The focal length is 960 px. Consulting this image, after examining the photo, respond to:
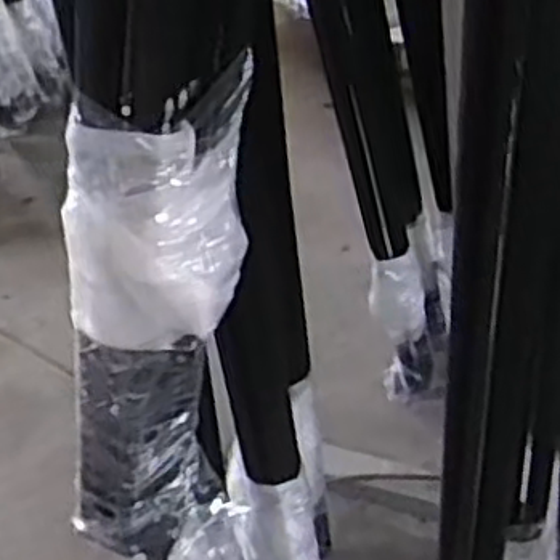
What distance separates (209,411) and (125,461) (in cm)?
42.3

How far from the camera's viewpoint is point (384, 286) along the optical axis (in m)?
1.233

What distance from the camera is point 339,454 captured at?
4.226 ft

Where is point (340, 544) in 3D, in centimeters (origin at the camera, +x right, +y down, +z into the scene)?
(7.8, 33.1, 120.2)

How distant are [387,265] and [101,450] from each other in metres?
0.818

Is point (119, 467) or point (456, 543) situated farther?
point (456, 543)

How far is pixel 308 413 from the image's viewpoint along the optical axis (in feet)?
3.345

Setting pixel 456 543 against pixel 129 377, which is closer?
pixel 129 377

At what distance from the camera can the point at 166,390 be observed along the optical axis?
1.421 feet

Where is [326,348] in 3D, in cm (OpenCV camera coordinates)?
(7.7, 11.0, 153.2)

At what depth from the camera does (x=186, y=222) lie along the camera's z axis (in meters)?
0.356

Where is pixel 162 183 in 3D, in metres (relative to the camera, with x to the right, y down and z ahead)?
(-0.040, -0.033, 0.340)

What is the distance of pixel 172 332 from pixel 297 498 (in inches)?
22.66

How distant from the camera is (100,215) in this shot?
13.54 inches

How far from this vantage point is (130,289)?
358 mm

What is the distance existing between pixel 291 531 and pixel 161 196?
0.632 metres

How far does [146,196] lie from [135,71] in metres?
0.043

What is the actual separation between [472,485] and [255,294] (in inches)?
10.81

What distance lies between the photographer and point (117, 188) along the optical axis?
33.8 centimetres

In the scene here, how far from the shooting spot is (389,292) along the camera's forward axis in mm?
1235
